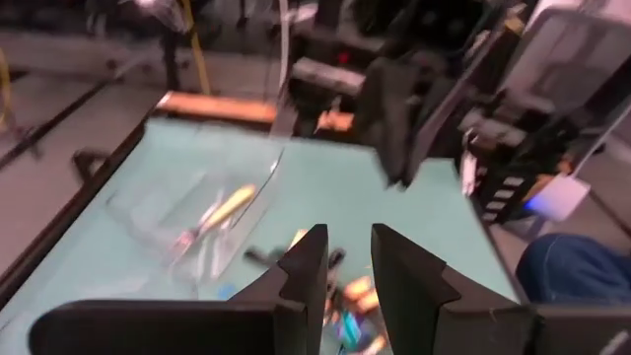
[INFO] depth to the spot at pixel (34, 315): 0.40 m
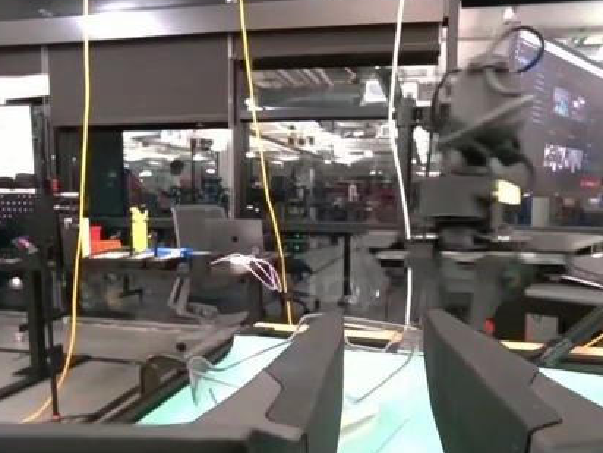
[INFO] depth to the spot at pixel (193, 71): 3.63 m
